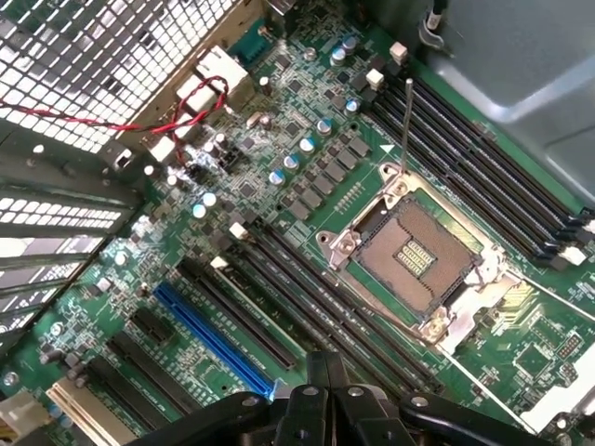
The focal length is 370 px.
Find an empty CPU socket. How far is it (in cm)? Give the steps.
Location: (418, 259)
Edges: (369, 215), (452, 292)
Size in pixels = √((452 - 369)² + (292 - 215)²) = 113 px
Actual size ≈ 6.6 cm
Distance = focal length · actual size / size in pixels = 370 · 6.6 / 113 = 21.6 cm
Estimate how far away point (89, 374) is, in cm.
21.2
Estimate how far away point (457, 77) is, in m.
0.214
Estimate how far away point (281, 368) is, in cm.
21.0
